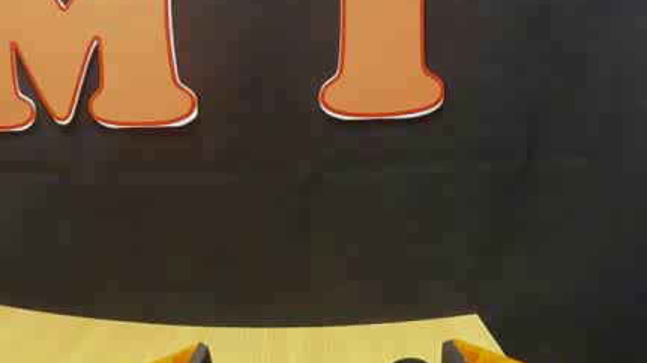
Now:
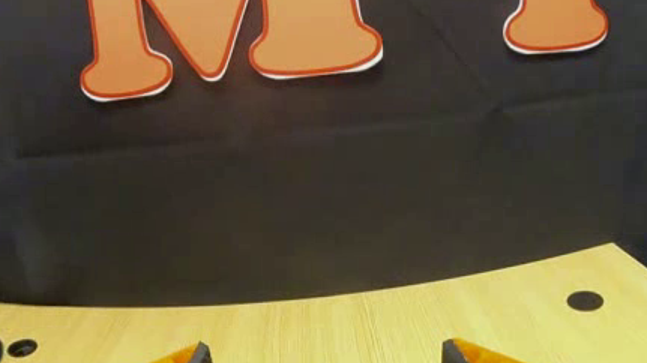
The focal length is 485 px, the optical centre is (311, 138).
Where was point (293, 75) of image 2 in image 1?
[122, 126]
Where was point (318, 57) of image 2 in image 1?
[142, 112]
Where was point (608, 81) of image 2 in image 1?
[451, 150]
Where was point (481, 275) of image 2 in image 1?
[313, 327]
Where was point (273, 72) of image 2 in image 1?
[107, 122]
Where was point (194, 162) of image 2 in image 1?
[52, 190]
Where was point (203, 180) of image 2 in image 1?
[59, 206]
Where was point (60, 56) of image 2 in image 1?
out of view
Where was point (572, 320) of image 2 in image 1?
out of view
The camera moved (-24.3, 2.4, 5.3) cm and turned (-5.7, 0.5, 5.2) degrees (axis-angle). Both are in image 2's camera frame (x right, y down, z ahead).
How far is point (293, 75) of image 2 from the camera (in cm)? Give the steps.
Match in image 1: (122, 126)
Lens distortion: too large to triangulate
Depth: about 57.3 cm
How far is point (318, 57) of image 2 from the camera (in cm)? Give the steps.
Match in image 1: (142, 112)
Lens distortion: too large to triangulate
Depth: about 56.5 cm
